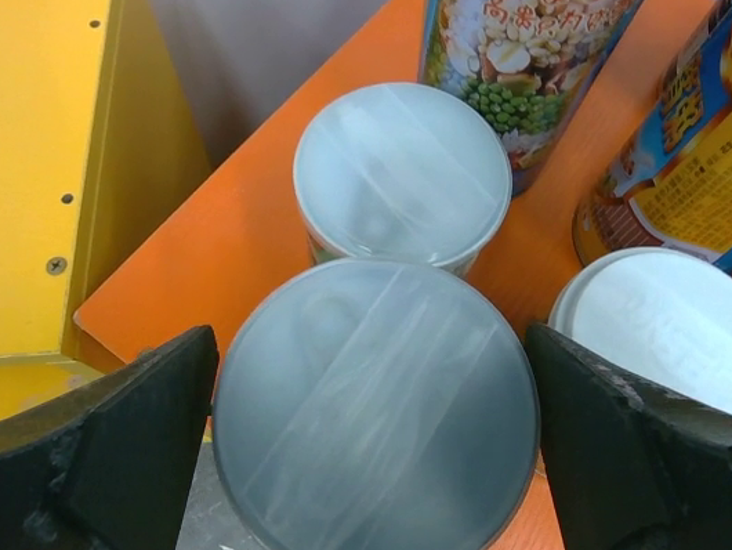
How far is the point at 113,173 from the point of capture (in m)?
0.268

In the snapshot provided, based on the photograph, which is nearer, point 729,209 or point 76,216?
point 729,209

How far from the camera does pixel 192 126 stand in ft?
1.449

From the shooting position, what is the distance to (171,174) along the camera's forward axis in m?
0.369

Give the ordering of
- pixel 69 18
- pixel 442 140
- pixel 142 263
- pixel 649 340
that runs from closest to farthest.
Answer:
1. pixel 649 340
2. pixel 442 140
3. pixel 142 263
4. pixel 69 18

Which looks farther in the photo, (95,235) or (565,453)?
(95,235)

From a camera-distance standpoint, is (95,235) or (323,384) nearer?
(323,384)

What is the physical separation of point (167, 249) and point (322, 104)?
0.100 metres

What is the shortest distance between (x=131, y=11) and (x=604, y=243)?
283 mm

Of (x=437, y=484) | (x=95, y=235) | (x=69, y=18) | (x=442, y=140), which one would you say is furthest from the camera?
(x=69, y=18)

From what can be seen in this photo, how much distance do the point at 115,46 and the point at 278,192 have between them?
130 millimetres

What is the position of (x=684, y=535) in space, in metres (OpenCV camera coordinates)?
(0.043, 0.035, 0.071)

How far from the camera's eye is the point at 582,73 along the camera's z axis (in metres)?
0.167

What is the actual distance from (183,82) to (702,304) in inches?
17.89

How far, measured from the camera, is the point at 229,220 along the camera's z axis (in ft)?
0.761

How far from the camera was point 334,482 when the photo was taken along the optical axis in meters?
0.113

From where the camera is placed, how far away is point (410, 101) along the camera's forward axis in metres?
0.171

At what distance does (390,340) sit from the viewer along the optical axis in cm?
12.3

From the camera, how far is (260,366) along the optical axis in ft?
0.398

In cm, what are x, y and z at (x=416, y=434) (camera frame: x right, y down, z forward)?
(1.1, 3.4, 11.6)

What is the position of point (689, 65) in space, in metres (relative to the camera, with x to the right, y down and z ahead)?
(0.096, -0.062, 0.155)

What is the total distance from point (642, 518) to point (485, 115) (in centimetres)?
13.9

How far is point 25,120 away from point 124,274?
94mm
